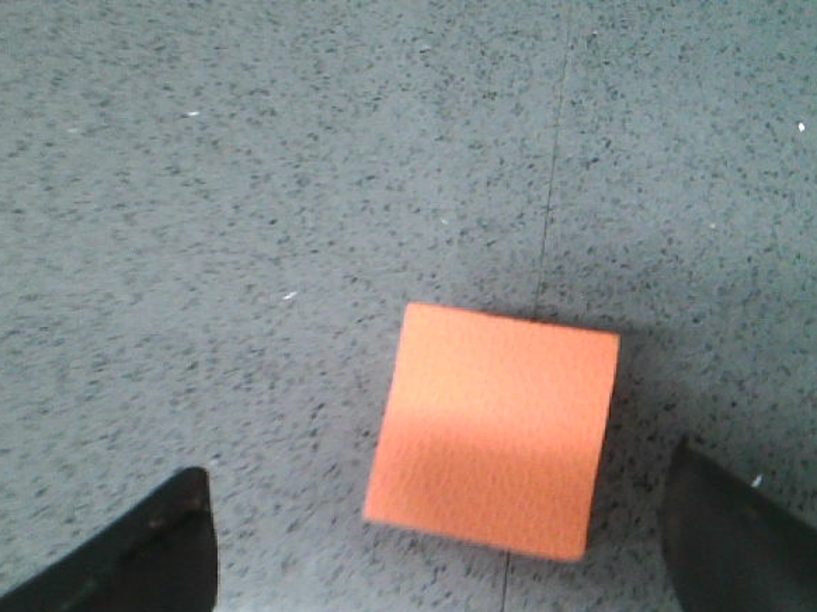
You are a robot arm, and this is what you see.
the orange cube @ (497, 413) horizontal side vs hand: right
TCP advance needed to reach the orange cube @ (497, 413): 7.0 cm
